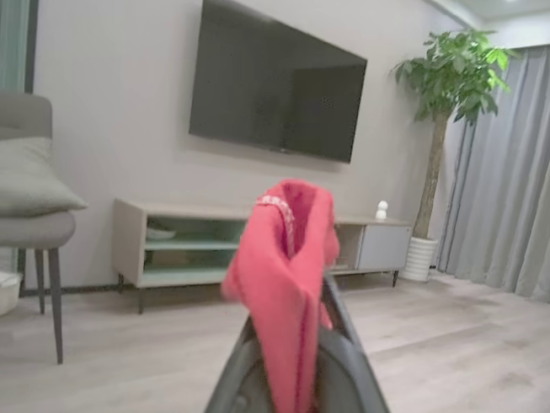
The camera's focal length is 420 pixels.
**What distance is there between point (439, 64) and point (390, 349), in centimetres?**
215.3 centimetres

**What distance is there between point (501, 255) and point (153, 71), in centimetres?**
300.3 centimetres

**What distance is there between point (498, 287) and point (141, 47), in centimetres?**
319.1 centimetres

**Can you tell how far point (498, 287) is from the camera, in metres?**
3.386 metres

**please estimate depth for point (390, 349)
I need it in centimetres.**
184.5 centimetres

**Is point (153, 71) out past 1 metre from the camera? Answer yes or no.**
yes

